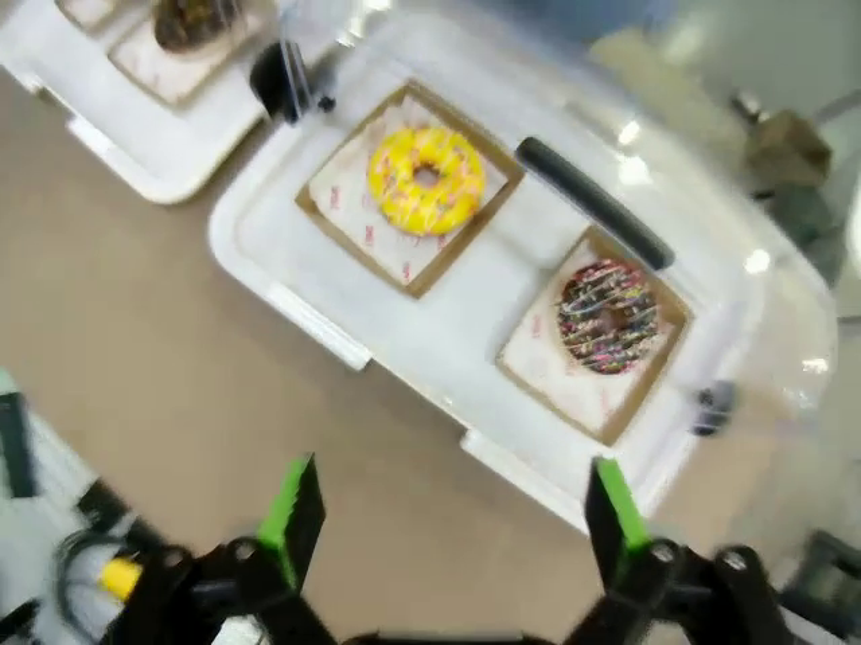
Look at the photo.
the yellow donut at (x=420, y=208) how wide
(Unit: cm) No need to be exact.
9 cm.
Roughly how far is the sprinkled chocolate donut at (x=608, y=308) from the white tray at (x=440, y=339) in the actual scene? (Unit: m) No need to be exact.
0.14 m.
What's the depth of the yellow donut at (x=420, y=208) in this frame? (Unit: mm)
374 mm.
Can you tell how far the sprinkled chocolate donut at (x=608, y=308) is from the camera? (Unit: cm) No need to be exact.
38 cm.
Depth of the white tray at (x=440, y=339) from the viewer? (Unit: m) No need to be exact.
0.40 m.
